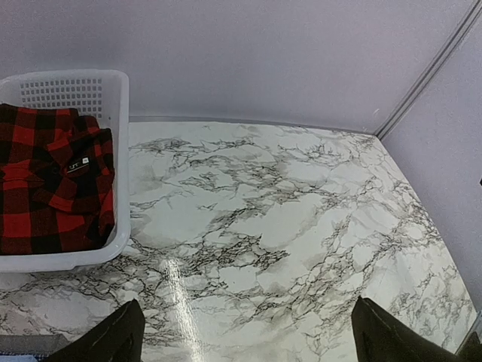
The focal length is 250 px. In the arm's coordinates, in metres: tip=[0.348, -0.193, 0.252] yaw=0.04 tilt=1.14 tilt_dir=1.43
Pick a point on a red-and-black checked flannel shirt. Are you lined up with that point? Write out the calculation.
Red-and-black checked flannel shirt: pixel (56, 151)
Going straight down, the gripper lands at: (182, 344)
Offset right in the image ≈ -0.239 m
Offset up in the image ≈ 0.224 m
Image right, in the arm's axes = (cos(yaw), sin(yaw)) = (cos(0.04), sin(0.04)) = (0.999, 0.040)
Image up, in the arm's axes = (-sin(yaw), cos(yaw)) = (-0.040, 0.999)
Move = offset right * image right + offset up * image up = -0.239 * (0.999, 0.040) + 0.224 * (-0.040, 0.999) = (-0.248, 0.214) m
Goal = tip + move = (0.348, -0.193) + (-0.248, 0.214) = (0.100, 0.021) m
Length of the move = sqrt((-0.248)^2 + 0.214^2) = 0.328 m
Lined up (within 0.02 m)? 0.328 >= 0.02, so no
